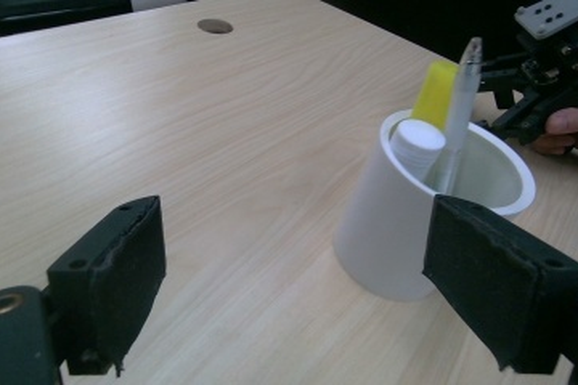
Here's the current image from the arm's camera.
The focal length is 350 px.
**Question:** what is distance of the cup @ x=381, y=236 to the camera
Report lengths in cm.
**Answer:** 20.6 cm

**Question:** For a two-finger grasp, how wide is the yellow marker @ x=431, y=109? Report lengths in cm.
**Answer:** 1.5 cm

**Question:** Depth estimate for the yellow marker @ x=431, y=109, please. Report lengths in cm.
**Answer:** 19.4 cm

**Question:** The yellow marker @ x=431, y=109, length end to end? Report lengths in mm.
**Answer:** 32 mm

